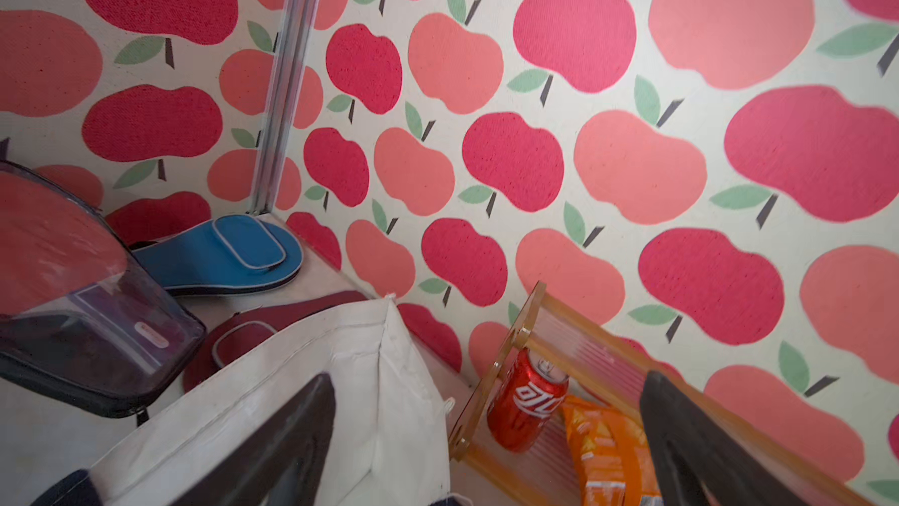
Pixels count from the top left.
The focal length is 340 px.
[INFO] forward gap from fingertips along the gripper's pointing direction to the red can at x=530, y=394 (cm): 18.3
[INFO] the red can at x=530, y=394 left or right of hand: right
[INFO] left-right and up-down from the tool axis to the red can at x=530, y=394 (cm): 5.0 right, 25.3 down
